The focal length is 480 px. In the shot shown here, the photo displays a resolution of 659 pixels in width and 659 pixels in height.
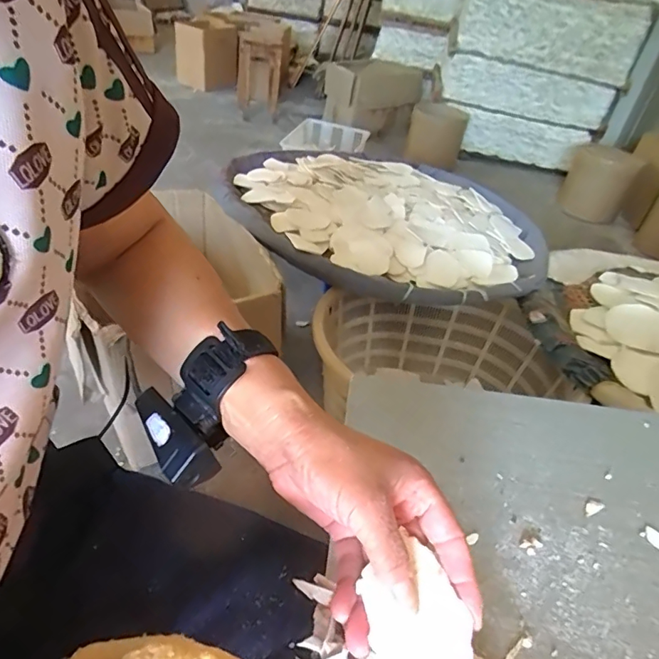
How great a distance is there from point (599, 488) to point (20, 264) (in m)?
0.463

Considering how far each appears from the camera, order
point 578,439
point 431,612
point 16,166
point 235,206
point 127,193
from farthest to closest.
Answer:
1. point 235,206
2. point 578,439
3. point 127,193
4. point 431,612
5. point 16,166

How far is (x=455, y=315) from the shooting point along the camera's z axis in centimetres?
125.9

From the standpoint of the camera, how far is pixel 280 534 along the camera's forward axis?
44.6 centimetres

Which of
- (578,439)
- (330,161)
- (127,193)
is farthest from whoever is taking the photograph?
(330,161)

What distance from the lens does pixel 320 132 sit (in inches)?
107.57

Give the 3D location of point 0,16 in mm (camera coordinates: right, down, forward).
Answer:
(-107, -102, 156)

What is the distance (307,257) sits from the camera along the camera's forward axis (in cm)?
106.5

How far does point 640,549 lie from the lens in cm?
38.6

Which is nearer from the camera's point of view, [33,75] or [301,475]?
[33,75]

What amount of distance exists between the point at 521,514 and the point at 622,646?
0.342 ft

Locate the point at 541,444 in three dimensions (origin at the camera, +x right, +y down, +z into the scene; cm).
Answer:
(20.5, 11.1, 46.3)

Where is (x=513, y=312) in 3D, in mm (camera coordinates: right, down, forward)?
(449, -43, 1169)

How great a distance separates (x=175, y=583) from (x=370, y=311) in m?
0.934

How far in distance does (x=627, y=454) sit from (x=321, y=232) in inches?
33.87

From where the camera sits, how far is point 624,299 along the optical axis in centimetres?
115.2

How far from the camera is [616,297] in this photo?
1.171m

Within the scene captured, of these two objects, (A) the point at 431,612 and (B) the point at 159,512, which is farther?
(B) the point at 159,512

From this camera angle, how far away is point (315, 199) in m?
1.330

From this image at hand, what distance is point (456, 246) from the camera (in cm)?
121.1

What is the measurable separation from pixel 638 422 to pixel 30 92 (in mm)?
562

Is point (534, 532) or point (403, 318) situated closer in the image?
point (534, 532)

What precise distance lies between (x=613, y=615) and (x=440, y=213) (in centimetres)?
115.1
